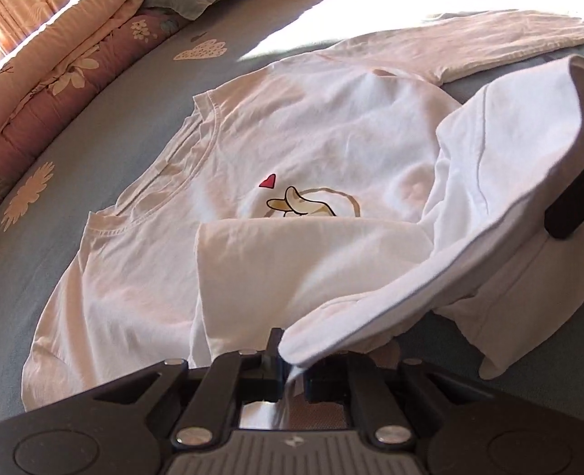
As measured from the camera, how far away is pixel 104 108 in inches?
21.00

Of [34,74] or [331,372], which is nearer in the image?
[331,372]

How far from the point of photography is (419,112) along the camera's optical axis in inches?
9.46

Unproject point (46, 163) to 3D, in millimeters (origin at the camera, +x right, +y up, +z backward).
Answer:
(-461, 146, -504)

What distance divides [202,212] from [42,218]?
30.5cm

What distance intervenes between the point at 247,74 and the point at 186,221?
0.212 metres

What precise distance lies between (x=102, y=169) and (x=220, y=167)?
206mm

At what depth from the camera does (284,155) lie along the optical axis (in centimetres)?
27.2

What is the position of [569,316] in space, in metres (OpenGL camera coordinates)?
(0.150, -0.040, -0.134)

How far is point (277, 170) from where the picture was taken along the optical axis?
0.863ft

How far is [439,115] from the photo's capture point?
23.2 centimetres

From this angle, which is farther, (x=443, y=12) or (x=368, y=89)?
(x=443, y=12)

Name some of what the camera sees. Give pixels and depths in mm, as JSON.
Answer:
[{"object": "white long-sleeved shirt", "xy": [320, 141], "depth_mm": 265}, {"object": "pink floral quilt", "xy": [25, 100], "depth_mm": 525}]

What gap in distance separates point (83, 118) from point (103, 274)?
47.5cm

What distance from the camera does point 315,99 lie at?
299 mm

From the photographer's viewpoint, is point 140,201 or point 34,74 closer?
point 140,201

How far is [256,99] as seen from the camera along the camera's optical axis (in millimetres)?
335

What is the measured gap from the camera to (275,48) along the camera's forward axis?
0.419 meters
